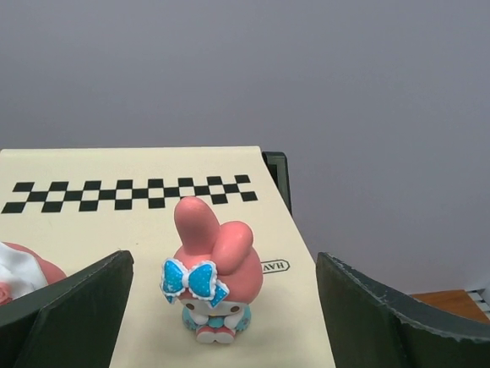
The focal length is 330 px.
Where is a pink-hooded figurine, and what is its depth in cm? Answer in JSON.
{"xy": [213, 274], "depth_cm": 13.3}
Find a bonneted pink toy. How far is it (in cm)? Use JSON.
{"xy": [4, 271], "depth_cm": 12.2}
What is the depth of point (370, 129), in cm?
47.9
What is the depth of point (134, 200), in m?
0.251
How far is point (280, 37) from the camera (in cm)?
38.2
